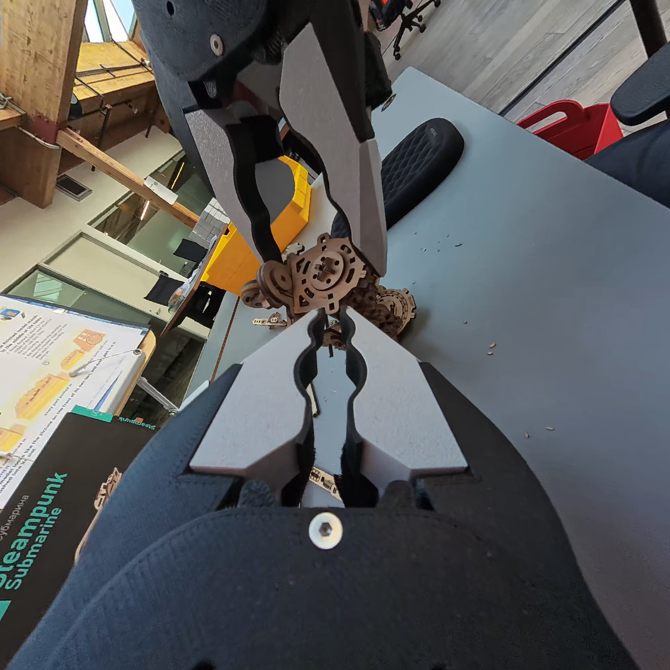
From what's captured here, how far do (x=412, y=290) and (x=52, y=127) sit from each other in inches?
219.46

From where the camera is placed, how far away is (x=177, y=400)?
4471 millimetres

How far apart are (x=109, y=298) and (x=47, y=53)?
284.0 centimetres

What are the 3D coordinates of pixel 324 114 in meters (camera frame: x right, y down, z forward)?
(-0.004, -0.088, 0.113)

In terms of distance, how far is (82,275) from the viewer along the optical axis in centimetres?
424.7

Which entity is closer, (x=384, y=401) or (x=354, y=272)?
(x=384, y=401)

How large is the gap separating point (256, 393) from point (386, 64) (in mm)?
5413

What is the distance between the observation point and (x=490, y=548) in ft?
0.157

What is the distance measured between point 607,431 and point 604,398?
1.3 centimetres

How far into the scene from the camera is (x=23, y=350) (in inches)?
17.35

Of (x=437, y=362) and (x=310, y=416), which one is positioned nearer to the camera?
(x=310, y=416)

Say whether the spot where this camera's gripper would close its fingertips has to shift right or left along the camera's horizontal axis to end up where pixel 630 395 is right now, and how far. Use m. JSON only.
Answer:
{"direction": "right", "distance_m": 0.116}

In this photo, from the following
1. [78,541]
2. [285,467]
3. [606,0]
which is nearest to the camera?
[285,467]

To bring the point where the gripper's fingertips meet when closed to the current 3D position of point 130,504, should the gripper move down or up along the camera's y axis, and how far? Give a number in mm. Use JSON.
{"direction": "down", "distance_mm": 49}

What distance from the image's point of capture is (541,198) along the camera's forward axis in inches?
7.15

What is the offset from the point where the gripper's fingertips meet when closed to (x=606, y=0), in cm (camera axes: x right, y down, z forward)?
(123.0, -149.7, 111.9)

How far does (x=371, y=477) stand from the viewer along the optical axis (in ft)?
0.238

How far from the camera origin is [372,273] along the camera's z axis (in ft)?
0.522

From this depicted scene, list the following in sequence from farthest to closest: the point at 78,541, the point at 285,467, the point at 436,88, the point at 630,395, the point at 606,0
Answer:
the point at 606,0 → the point at 436,88 → the point at 78,541 → the point at 630,395 → the point at 285,467

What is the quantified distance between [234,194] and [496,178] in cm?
19.9

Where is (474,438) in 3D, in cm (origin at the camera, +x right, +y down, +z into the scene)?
(3.5, 2.6, 7.1)

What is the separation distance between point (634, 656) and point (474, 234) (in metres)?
0.214

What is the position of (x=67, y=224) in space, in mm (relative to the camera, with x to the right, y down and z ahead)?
(-4197, -1736, 4405)

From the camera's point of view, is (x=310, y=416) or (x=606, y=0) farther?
(x=606, y=0)

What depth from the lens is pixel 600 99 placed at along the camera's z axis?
105.5 centimetres

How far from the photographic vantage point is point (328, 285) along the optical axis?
15.9 centimetres

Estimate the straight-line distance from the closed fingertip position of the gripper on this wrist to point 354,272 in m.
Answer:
0.024
